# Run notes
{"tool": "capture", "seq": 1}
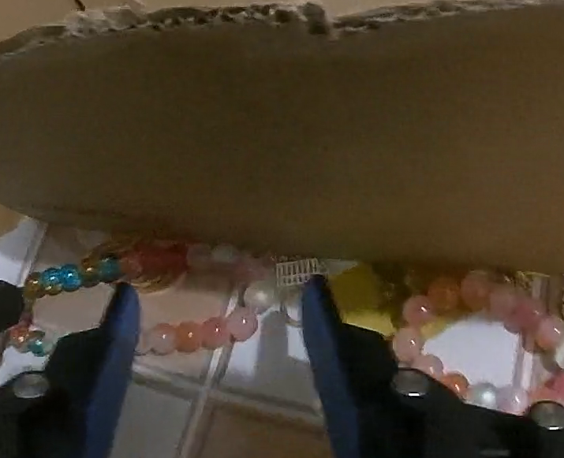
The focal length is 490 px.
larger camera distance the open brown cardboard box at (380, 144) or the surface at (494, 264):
surface at (494, 264)
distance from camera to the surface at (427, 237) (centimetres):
12
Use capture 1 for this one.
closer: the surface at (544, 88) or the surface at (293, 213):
surface at (544, 88)
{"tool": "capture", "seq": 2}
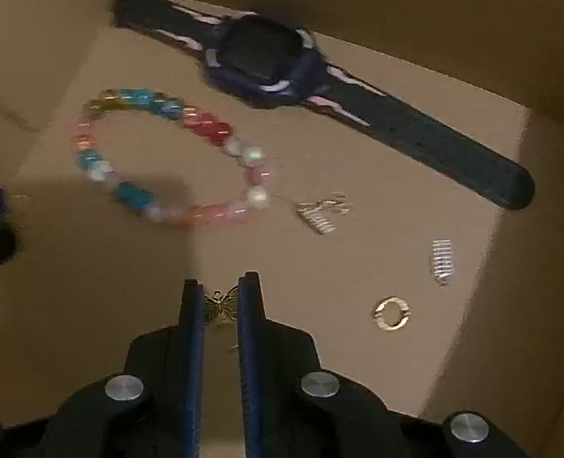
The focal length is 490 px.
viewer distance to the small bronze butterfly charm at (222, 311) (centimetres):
19
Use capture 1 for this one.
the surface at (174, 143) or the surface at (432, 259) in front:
surface at (174, 143)
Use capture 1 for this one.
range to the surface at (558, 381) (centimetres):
12
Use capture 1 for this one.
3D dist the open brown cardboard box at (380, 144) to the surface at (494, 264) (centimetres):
7
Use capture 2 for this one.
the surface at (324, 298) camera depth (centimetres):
19
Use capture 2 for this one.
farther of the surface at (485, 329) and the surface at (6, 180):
surface at (6, 180)
